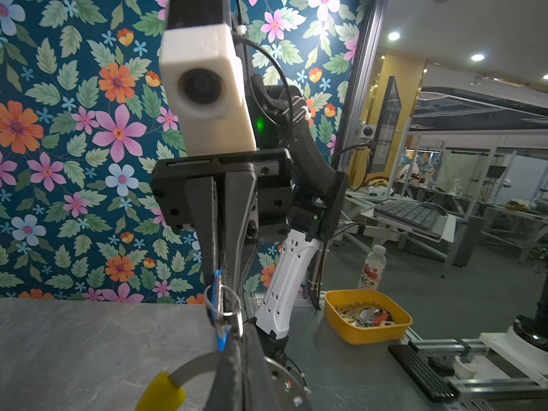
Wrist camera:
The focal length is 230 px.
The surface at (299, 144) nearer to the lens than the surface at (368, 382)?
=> Yes
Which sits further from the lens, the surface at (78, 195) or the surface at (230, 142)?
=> The surface at (78, 195)
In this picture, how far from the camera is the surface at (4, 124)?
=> 504 millimetres
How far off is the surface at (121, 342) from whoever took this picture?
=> 512 millimetres
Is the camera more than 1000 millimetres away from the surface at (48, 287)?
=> No
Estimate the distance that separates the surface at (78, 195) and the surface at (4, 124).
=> 232 millimetres
